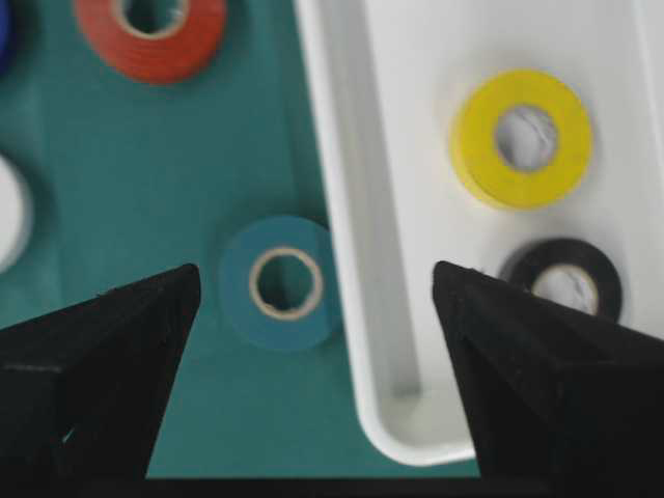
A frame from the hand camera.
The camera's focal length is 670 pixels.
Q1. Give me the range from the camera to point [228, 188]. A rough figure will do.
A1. 36 cm

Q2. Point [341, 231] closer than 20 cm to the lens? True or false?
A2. false

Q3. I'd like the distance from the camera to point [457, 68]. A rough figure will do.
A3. 37 cm

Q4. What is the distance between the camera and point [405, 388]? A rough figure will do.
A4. 37 cm

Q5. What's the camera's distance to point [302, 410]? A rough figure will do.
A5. 36 cm

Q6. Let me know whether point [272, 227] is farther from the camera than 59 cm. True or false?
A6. false

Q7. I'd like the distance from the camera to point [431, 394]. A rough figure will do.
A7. 37 cm

